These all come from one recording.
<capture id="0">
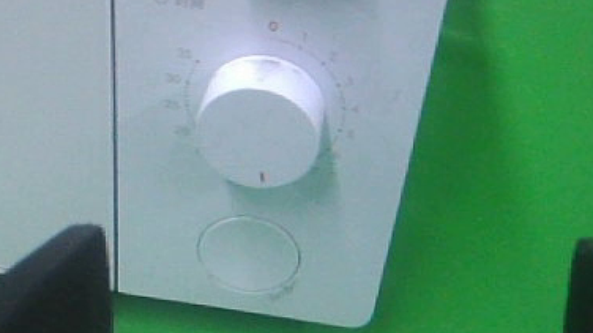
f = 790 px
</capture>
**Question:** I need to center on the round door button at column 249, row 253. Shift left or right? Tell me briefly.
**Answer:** I'd say left.

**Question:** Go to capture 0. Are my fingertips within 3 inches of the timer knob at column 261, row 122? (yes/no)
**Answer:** No

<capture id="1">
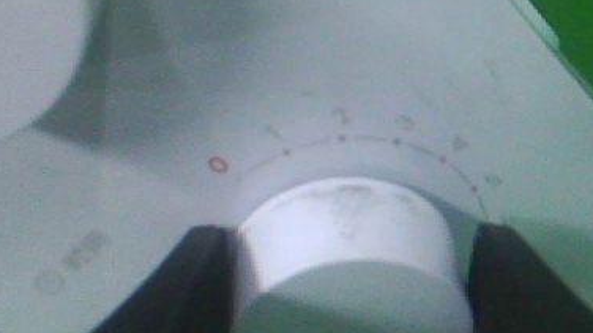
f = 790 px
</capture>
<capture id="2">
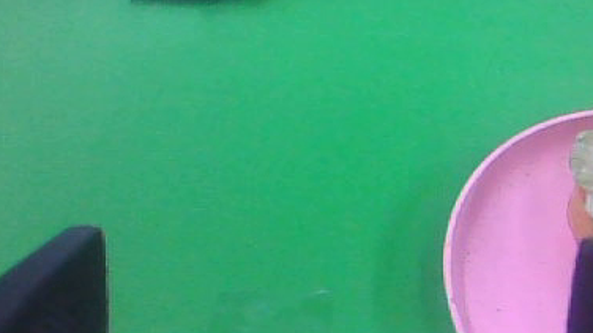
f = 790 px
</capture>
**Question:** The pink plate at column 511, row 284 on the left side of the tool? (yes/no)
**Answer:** No

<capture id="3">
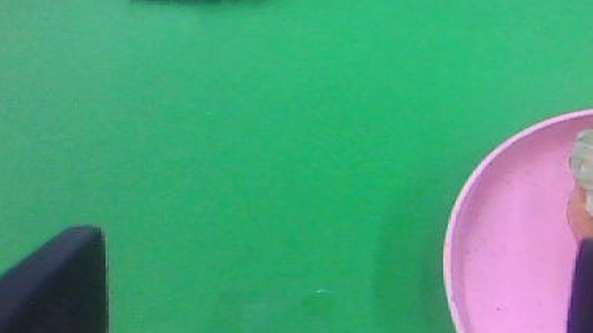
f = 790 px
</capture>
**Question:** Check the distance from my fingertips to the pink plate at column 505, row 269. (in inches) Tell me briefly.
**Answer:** It's 11.2 inches.

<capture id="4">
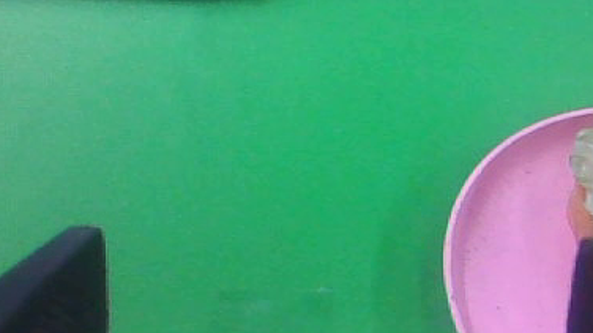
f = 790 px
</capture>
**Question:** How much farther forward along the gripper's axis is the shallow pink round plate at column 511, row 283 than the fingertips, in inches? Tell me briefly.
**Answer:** Estimated 8.6 inches.

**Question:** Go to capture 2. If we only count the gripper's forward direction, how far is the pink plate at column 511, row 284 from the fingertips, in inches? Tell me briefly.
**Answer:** 8.6 inches.

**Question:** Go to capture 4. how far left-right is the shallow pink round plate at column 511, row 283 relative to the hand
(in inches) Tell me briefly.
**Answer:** Best guess: 3.3 inches right.

